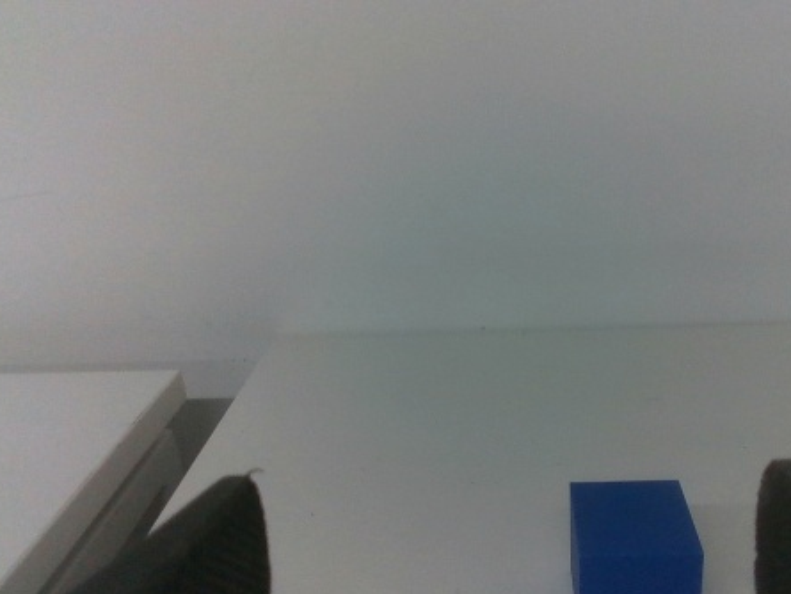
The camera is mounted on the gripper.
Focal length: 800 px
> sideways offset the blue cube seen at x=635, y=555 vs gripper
55 mm to the right.
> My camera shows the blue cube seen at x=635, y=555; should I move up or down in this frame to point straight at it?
Down.
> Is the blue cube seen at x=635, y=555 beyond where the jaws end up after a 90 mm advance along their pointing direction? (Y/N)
Y.
